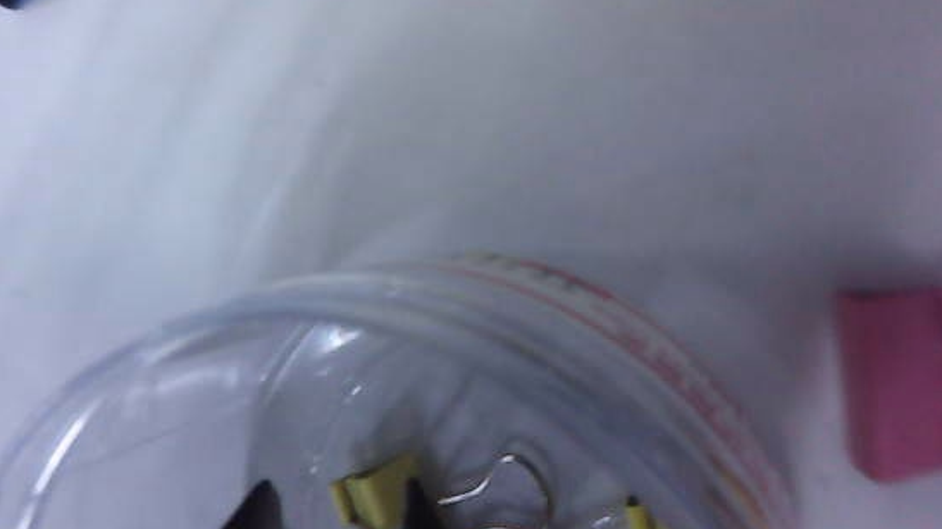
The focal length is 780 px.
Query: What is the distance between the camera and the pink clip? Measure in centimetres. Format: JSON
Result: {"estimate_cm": 11.0}
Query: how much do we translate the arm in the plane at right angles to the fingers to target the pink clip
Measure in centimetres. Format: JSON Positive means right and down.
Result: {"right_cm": 7.5, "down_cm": -0.6}
